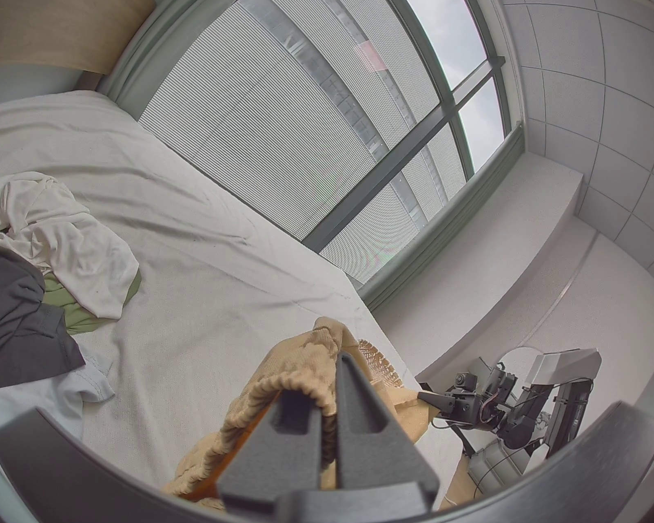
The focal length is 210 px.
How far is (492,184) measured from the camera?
1.810 m

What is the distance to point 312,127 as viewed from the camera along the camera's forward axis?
1.118 m

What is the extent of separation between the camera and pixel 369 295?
6.449 ft

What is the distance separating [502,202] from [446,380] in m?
2.044

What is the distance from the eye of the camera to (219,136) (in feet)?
3.074

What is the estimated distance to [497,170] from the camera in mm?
1735

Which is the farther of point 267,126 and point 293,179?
point 293,179

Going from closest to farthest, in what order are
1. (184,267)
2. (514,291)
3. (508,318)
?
(184,267) < (514,291) < (508,318)

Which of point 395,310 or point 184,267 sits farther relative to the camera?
point 395,310

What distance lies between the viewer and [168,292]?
1.131 ft

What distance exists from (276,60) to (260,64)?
0.091m

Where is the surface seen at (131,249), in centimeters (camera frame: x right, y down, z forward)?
(-38.2, -1.5, 31.8)

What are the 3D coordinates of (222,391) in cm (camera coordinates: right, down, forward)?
(-16.9, 21.8, 30.0)

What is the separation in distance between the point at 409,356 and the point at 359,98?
7.027ft

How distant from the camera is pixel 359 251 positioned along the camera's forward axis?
1760 millimetres

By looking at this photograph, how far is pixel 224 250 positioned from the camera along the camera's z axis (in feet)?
1.977

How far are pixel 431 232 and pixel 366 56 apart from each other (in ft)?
4.935

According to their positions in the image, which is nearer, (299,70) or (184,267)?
(184,267)

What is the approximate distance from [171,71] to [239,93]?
38.0cm

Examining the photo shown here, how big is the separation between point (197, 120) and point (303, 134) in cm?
60.9

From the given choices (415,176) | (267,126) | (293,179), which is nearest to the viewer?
(267,126)

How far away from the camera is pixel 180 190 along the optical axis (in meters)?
0.615

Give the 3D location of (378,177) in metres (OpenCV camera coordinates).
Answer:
(0.375, -0.595, 1.420)
